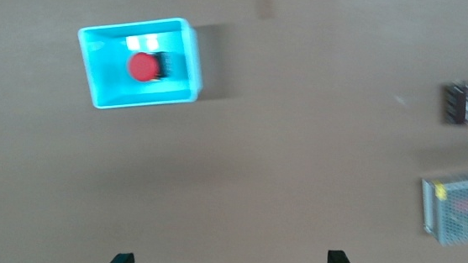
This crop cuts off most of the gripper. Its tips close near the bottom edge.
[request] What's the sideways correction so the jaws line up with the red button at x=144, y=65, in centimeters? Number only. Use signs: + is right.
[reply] -13.5
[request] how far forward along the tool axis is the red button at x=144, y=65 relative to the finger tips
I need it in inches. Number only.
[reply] 10.8
